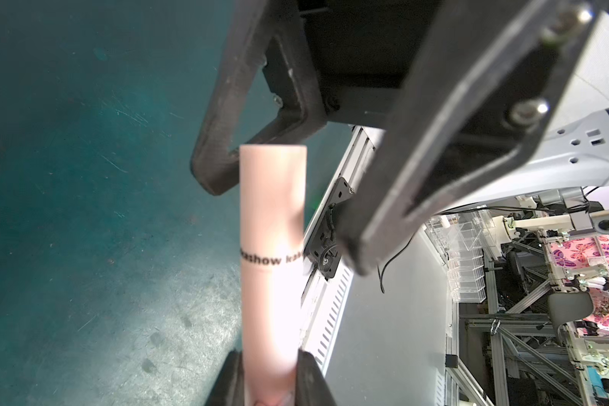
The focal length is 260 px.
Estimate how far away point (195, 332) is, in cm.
27.6
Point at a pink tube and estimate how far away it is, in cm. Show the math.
Location: (273, 405)
Edge pixels: (241, 294), (300, 294)
Apparent size = 300 - 241 = 59 px
Physical size ≈ 1.8 cm
Distance = focal length × physical size / apparent size = 260 × 1.8 / 59 = 7.9 cm
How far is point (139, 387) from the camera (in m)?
0.233
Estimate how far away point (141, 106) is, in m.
0.299
